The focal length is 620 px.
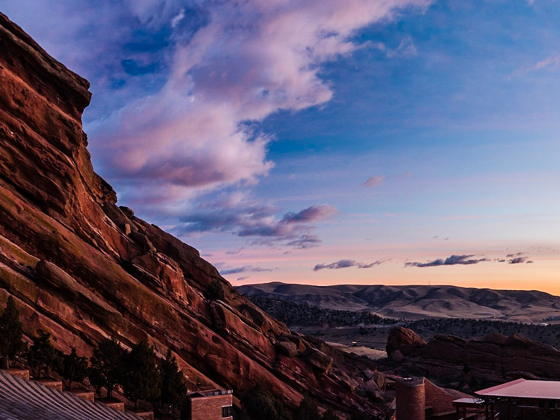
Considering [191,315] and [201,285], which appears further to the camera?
[201,285]

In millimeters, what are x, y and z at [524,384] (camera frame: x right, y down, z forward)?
(16039, 11584, 43611)

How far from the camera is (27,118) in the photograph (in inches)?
1952

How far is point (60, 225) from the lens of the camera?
48.1 metres

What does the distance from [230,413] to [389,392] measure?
1004 inches

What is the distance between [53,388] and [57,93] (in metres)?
30.2

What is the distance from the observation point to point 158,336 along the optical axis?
47222 mm

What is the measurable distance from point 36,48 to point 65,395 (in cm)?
3453

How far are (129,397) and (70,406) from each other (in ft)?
44.8

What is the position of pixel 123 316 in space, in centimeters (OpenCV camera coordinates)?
(-1185, 804, 4581)

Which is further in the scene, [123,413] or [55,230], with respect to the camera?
[55,230]

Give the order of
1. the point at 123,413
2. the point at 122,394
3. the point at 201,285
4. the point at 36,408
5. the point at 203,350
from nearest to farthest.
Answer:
the point at 36,408
the point at 123,413
the point at 122,394
the point at 203,350
the point at 201,285

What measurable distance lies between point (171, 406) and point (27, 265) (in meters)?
14.7

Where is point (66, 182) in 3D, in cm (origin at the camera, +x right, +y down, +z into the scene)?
(-1782, -227, 5016)

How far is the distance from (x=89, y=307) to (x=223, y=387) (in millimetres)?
12481

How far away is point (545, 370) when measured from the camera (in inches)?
2642

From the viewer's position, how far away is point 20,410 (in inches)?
514

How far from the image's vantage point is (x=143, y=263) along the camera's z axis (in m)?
52.3

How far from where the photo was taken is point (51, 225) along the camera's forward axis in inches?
1843

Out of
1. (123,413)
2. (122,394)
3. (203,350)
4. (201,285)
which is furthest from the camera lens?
(201,285)

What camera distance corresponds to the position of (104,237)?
5378 cm

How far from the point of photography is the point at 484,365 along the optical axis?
228ft
